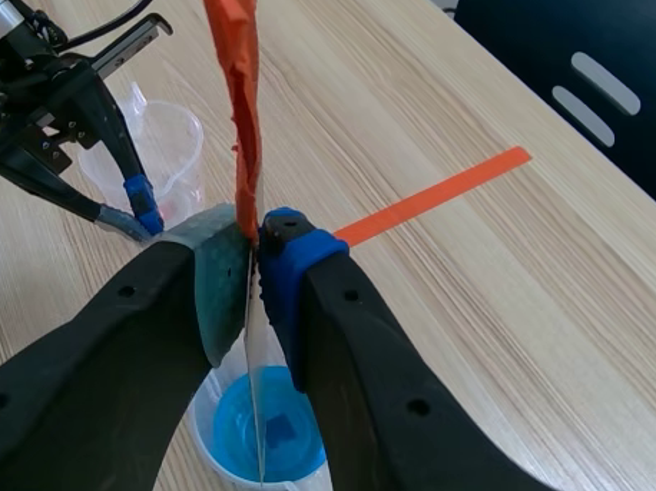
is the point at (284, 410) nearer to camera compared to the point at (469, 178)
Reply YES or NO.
YES
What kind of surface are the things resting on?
They are resting on a light tabletop with a wood-grain pattern.
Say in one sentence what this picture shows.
A robot gripper holds a thin, flat item with an orange part over a clear cup containing something blue, while a second gripper is near another clear cup.
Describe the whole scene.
Seen from a wrist camera, a black gripper with blue bands and grey-green padding on its fingertips pinches a thin, upright item with an orange upper part above a clear container with blue inside. Another black robot gripper reaches in from the upper left beside a clear plastic cup. An orange strip lies on the wood-grain table, and a dark object with two slots is in the upper right corner.
